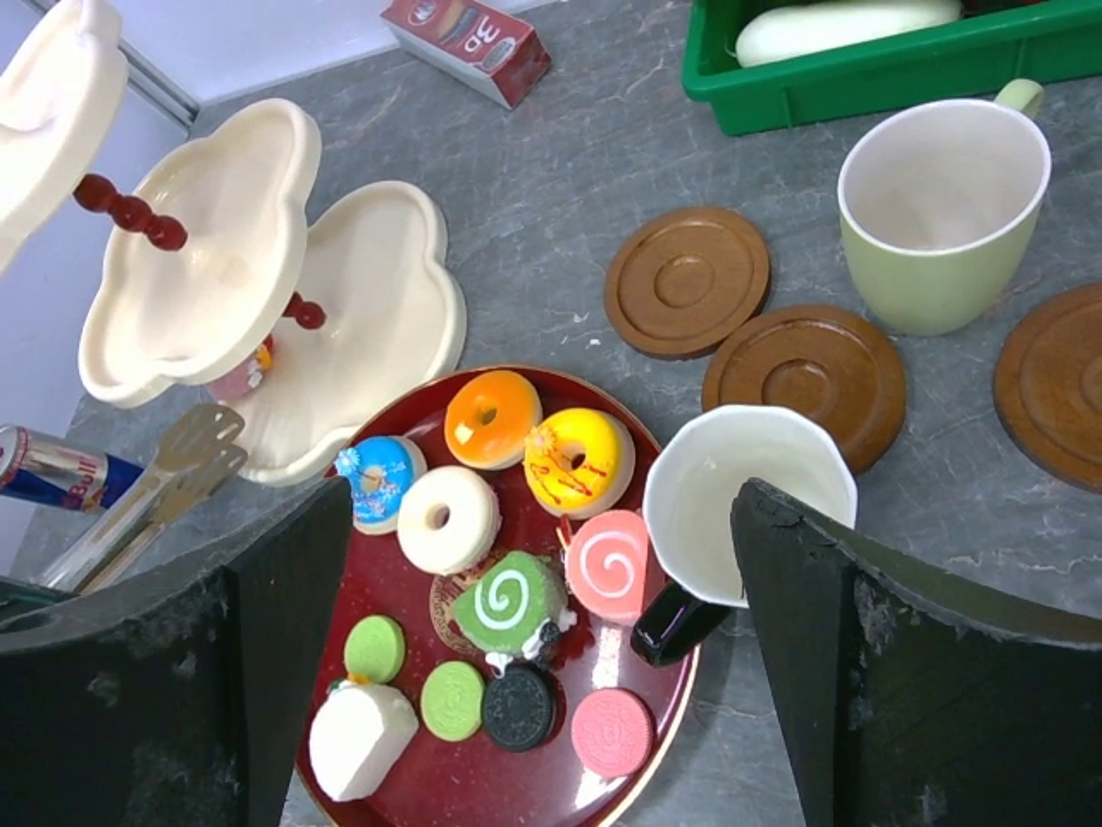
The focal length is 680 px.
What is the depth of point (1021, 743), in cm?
6.1
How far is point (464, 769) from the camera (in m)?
0.39
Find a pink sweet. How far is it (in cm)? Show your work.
Pixel: (610, 727)
Opposite edges: (572, 733), (653, 733)
Apparent size = 653 − 572 = 81 px
Physical size ≈ 4.5 cm
Depth = focal length × physical size / apparent size = 680 × 4.5 / 81 = 37.8 cm
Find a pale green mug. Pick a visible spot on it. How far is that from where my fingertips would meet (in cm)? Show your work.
Where the fingertips would meet: pixel (538, 495), depth ≈ 14.9 cm
Pale green mug: pixel (942, 188), depth ≈ 34.4 cm
Forward = object depth − fingertip depth = 34.4 − 14.9 = 19.5 cm
Right of the fingertips ≈ 20.5 cm
Down from the fingertips ≈ -13.5 cm
Distance = √(forward² + right² + down²) = √(19.5² + 20.5² + (-13.5)²) = 31.3 cm
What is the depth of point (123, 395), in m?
0.44
